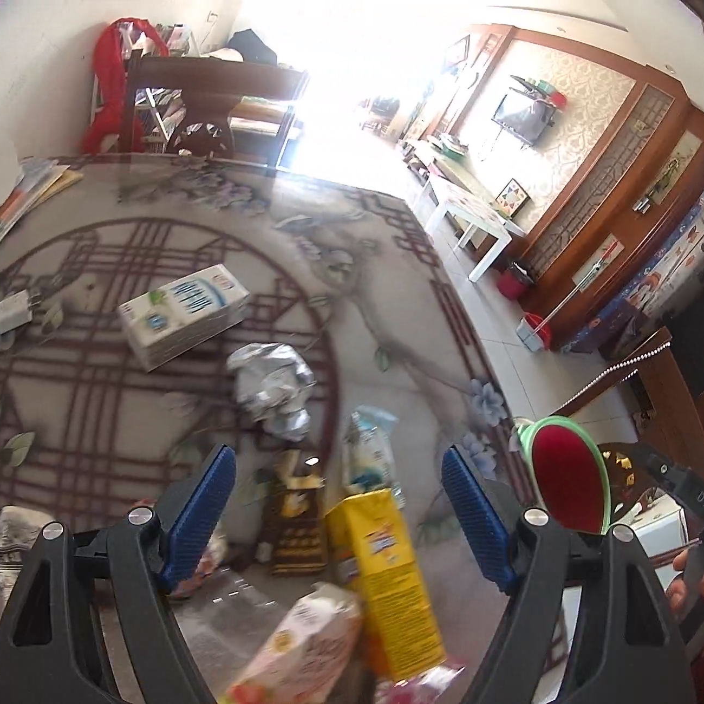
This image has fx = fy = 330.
(1) where is the yellow carton located at column 383, row 574 relative to the blurred pink packet located at column 300, row 650 in camera left/right, up/down, forward/back terms? In m, please. A rough figure will do.
Solution: 0.05 metres to the right, 0.02 metres up, 0.05 metres forward
(2) Is the crumpled silver foil wrapper under 0.031 metres across? True or false?
Solution: False
(3) Pick the crumpled silver foil wrapper as your reference: is the yellow carton located at column 383, row 574 to the left or to the right in the frame?
Solution: Right
(4) camera-relative depth of the blurred pink packet versus the crumpled silver foil wrapper: closer or farther?
Solution: Closer
